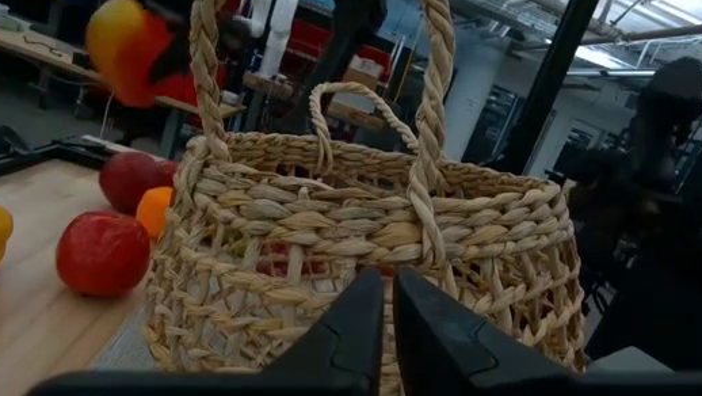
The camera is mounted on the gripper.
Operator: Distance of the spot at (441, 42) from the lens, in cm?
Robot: Around 16.8 centimetres.
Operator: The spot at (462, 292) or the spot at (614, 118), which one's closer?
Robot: The spot at (462, 292).
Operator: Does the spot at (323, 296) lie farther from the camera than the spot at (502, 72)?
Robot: nope
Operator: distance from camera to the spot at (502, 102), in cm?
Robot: I'd say 499.3 centimetres.
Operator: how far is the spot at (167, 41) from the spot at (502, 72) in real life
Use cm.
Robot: They're about 509.5 centimetres apart.
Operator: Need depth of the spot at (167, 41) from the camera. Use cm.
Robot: I'd say 44.0 centimetres.
